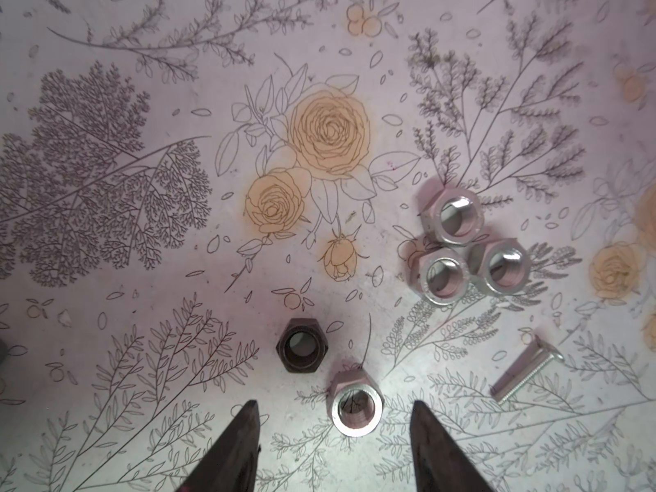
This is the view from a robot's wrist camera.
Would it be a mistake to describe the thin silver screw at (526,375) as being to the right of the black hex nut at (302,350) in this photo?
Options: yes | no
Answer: no
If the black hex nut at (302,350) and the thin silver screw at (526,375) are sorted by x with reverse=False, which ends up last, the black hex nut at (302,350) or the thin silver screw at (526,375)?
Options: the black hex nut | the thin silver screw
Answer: the thin silver screw
